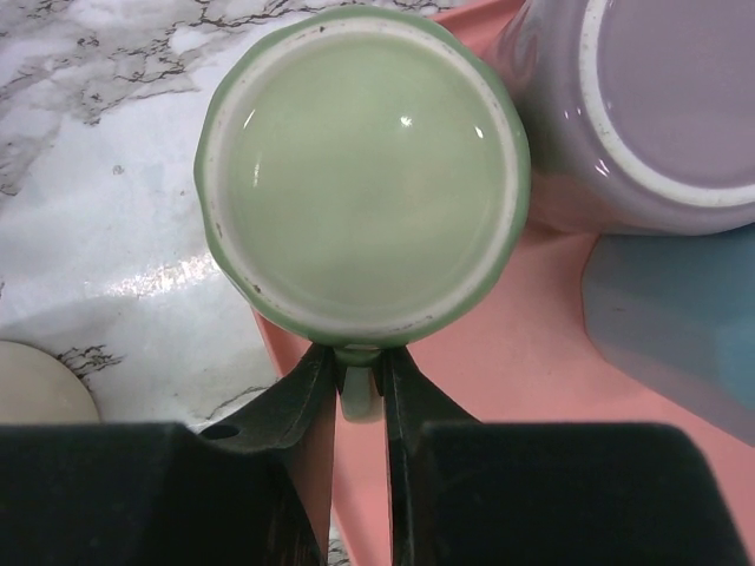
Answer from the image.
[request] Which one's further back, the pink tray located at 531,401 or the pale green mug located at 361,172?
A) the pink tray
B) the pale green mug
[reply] A) the pink tray
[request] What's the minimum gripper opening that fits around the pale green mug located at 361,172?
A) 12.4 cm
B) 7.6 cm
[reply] B) 7.6 cm
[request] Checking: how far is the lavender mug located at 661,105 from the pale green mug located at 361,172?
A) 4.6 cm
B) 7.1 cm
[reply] B) 7.1 cm
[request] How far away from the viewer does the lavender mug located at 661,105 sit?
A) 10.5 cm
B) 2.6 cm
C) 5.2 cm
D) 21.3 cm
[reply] A) 10.5 cm
